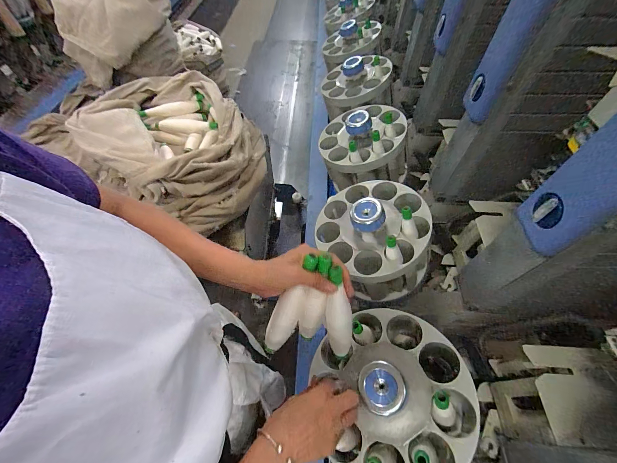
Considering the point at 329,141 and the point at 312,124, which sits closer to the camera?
the point at 329,141

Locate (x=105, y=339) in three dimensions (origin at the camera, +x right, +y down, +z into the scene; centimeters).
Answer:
(-14.0, 7.4, 18.3)

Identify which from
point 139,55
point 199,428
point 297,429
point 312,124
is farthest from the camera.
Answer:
point 312,124

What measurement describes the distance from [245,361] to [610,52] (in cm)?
68.9

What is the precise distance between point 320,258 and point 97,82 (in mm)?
1558

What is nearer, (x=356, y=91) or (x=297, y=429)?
(x=297, y=429)

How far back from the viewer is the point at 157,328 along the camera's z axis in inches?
8.35

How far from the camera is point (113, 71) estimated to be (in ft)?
4.130

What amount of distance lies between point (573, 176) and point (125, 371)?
50.3 centimetres

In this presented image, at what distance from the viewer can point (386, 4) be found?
3.954 feet

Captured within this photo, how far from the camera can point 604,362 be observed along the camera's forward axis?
14.95 inches

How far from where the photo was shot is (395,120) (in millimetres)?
743

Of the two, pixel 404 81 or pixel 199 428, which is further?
pixel 404 81

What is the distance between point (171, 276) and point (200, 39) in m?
2.014

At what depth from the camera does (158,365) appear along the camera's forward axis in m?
0.199

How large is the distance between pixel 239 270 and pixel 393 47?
49.12 inches

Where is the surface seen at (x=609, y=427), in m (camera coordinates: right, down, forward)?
(0.399, 0.260, 0.354)

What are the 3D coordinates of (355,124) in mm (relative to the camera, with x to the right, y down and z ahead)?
(131, -296, 737)

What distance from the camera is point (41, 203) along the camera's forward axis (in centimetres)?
18.9

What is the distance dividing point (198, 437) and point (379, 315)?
1.128 ft

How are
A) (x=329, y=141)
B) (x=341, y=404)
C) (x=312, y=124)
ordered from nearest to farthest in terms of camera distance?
(x=341, y=404) → (x=329, y=141) → (x=312, y=124)

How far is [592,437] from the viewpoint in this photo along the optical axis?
361mm

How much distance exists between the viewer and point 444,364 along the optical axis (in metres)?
0.409
